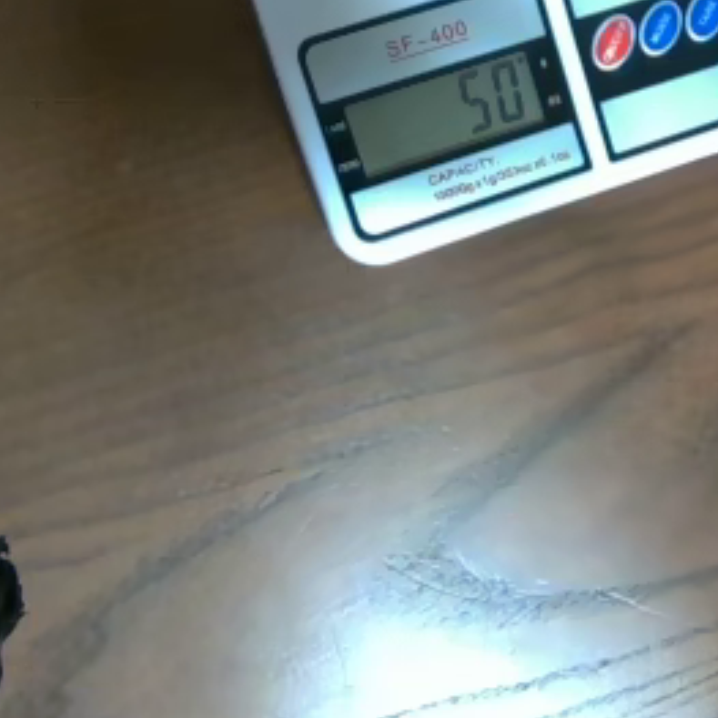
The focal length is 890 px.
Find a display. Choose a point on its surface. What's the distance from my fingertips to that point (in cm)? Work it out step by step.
Where the fingertips would meet: pixel (428, 576), depth ≈ 9.5 cm
Display: pixel (470, 107), depth ≈ 23.8 cm
Forward = object depth - fingertip depth = 23.8 - 9.5 = 14.3 cm
Right of the fingertips ≈ 1.0 cm
Down from the fingertips ≈ -7.5 cm
Total distance = √(forward² + right² + down²) = √(14.3² + 1.0² + (-7.5)²) = 16.2 cm
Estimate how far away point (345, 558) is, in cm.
24.8
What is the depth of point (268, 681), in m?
0.244
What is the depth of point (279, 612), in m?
0.245
